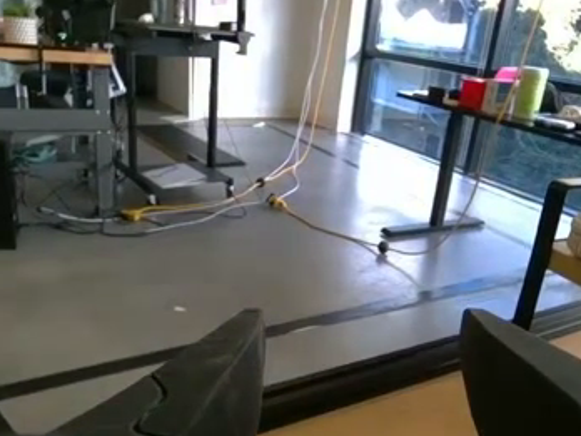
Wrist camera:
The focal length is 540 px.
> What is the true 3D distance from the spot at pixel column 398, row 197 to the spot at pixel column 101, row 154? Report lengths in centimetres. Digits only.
191.3
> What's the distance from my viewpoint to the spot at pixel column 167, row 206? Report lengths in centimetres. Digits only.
296.2
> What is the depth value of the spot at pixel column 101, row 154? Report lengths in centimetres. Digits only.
283.9
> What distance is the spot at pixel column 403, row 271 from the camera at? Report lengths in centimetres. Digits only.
260.6
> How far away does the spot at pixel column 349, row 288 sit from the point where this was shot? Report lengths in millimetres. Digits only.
2379
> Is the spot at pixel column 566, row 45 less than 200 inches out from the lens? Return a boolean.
True
